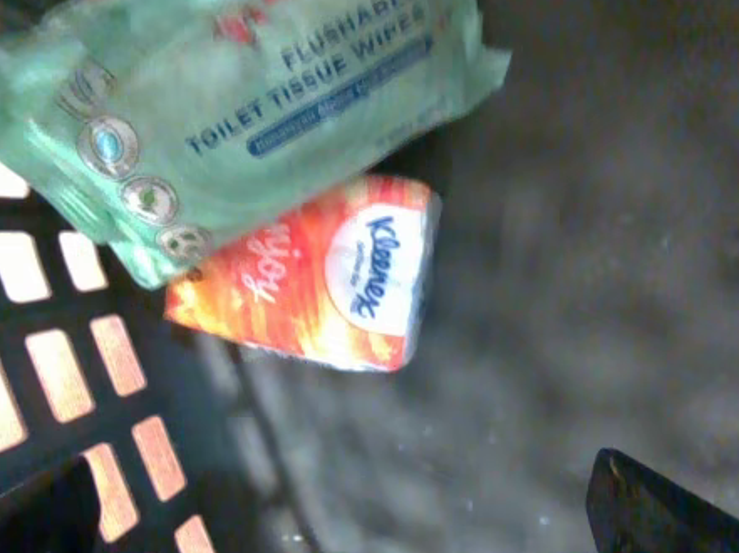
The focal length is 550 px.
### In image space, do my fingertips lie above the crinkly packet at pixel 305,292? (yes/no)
No

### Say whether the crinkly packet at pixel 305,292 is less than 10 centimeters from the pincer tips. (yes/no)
Yes

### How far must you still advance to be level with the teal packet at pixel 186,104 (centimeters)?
5.4 centimeters

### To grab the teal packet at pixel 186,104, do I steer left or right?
Left

